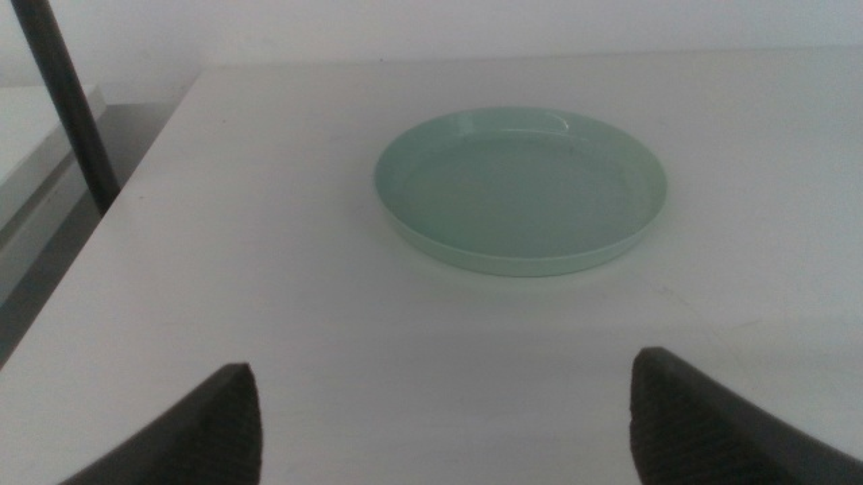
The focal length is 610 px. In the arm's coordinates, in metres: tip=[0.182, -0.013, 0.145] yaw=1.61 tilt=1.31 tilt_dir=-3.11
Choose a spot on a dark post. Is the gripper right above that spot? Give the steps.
Dark post: pixel (68, 100)
Spot straight below the gripper: below the image
Gap right in the image ≈ -0.224 m
Gap up in the image ≈ 0.283 m
Image right, in the arm's axes = (cos(yaw), sin(yaw)) = (cos(1.61), sin(1.61)) = (-0.039, 0.999)
Image up, in the arm's axes = (-sin(yaw), cos(yaw)) = (-0.999, -0.039)
Move = gap right × image right + gap up × image up = -0.224 × (-0.039, 0.999) + 0.283 × (-0.999, -0.039) = (-0.274, -0.235) m
Goal = tip + move = (0.182, -0.013) + (-0.274, -0.235) = (-0.092, -0.248) m
Distance to move = √((-0.274)² + (-0.235)²) = 0.361 m
Lined up (within 0.02 m)? 0.361 ≥ 0.02, so no
